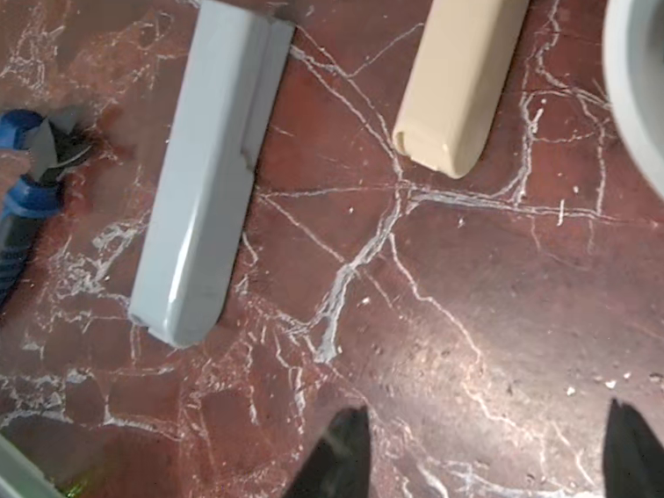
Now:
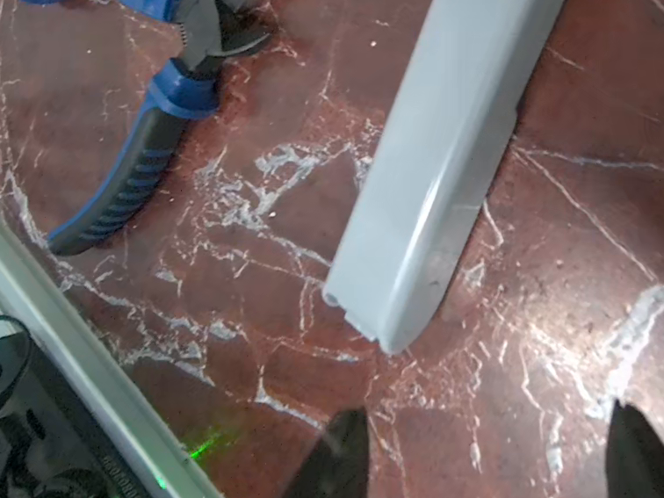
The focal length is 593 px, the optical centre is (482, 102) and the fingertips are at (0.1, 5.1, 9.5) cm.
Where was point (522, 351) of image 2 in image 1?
[274, 331]
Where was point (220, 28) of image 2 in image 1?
[55, 146]
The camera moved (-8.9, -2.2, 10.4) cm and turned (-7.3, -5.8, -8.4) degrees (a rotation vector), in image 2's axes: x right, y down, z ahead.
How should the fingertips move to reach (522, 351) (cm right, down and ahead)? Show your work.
Same point in image 1: (274, 331)
Lens distortion: small
Corrected for the turn = (274, 331) rotated by (7.3, 5.8, 8.4) degrees = (322, 216)
Disparity in x = 322 - 522 = -200 px
Pixels from centre = 322 - 482 = -160 px
Depth = (focal length * move right - pixels from centre * move ahead) / disparity = (593 * (-8.9) - (-160) * 10.4) / (-200) = (-5277.7 - (-1664)) / (-200) = -3613.7 / (-200) = 18.1 cm
Right of the camera ~ 1.2 cm
Down from the camera ~ 7.1 cm
From the fingertips = (right, down, depth) - fingertips = (1.2, 7.1, 18.1) - (0.1, 5.1, 9.5) = (1.1, 2.0, 8.6) cm
Between the fingers? no
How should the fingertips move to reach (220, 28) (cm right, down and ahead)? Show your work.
Same point in image 1: (55, 146)
Lens distortion: small
Corrected for the turn = (55, 146) rotated by (7.3, 5.8, 8.4) degrees = (142, 15)
Disparity in x = 142 - 220 = -78 px
Pixels from centre = 142 - 482 = -340 px
Depth = (focal length * move right - pixels from centre * move ahead) / disparity = (593 * (-8.9) - (-340) * 10.4) / (-78) = (-5277.7 - (-3536)) / (-78) = -1741.7 / (-78) = 22.3 cm
Right of the camera ~ -9.9 cm
Down from the camera ~ -2.6 cm
From the fingertips = (right, down, depth) - fingertips = (-9.9, -2.6, 22.3) - (0.1, 5.1, 9.5) = (-10.0, -7.7, 12.8) cm
Between the fingers? no
